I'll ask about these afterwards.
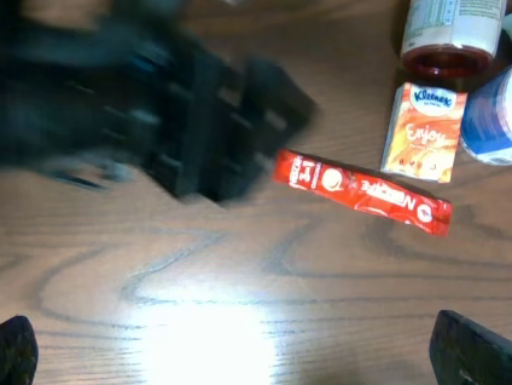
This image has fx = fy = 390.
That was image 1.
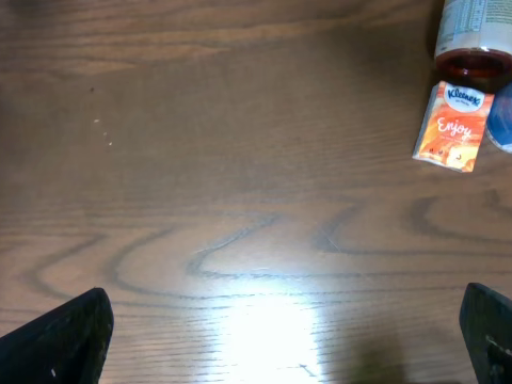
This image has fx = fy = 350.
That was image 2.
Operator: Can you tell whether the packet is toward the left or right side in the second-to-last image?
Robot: right
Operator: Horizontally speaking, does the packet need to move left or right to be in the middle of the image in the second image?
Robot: left
